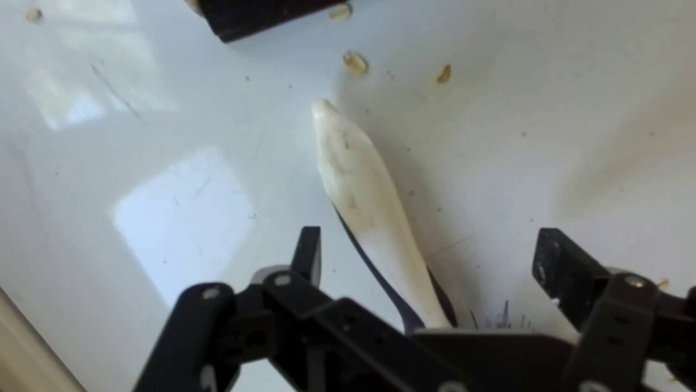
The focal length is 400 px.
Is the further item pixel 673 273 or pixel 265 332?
pixel 673 273

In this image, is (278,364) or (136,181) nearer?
(278,364)

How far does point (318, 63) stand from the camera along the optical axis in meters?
0.161

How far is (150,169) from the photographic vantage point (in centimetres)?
18.4

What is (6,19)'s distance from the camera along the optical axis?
0.164m

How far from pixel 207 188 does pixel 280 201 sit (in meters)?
0.034

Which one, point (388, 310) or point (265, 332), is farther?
point (388, 310)

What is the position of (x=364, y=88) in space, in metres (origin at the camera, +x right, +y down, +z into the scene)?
(0.005, -0.045, 0.164)

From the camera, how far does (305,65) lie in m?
0.161

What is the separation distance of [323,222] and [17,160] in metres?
0.147

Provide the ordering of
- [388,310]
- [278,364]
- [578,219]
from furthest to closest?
[388,310] > [578,219] > [278,364]

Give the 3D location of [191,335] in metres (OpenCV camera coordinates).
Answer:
(-0.037, 0.031, 0.091)

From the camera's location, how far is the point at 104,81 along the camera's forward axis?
17.0 centimetres

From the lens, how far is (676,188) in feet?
0.571

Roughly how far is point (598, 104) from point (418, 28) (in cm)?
8.0

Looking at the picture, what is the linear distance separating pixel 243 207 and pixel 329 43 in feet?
0.275

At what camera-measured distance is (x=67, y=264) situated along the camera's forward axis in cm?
20.8

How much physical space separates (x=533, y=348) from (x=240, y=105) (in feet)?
0.458

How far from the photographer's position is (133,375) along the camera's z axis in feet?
0.775

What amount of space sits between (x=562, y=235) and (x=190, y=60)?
160 mm

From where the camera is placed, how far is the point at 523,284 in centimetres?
19.6

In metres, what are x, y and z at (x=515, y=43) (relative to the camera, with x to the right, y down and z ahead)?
(0.064, -0.060, 0.155)

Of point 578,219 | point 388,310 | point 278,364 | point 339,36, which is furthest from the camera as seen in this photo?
point 388,310
